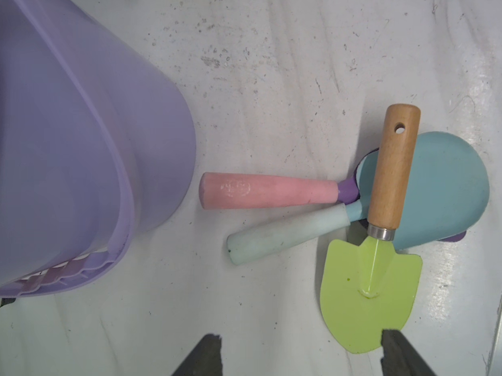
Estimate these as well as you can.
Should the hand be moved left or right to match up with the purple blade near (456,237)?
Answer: Right
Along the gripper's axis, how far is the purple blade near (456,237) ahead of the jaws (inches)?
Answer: 3.9 in
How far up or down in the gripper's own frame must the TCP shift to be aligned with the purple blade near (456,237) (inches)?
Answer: Down by 1.2 in
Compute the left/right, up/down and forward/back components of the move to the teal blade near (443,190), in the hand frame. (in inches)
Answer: Right by 4.2 in, up by 0.1 in, forward by 4.2 in
